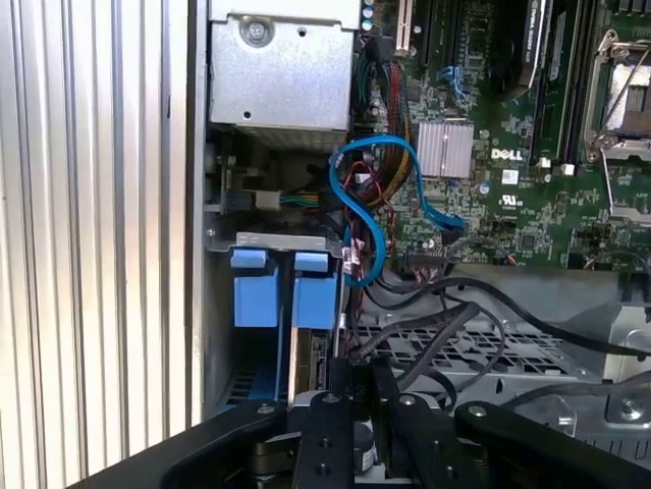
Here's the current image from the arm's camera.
Is the gap between the camera and the disk at (x=316, y=294) smaller than 40 centimetres? Write 1 for yes and 0 for no.

1

Is the gap between the camera and the spot at (x=105, y=167) smaller than 75 centimetres? Write 1 for yes and 0 for no.

1

Is the gap between the camera and the spot at (x=364, y=367) smaller than 6 centimetres? Write 1 for yes and 0 for no.

0

Is the gap between the camera and the spot at (x=601, y=15) smaller than 50 centimetres? Write 1 for yes and 0 for no.

1

Is the gap between the camera and the spot at (x=318, y=153) smaller than 14 centimetres? Write 1 for yes and 0 for no.

0

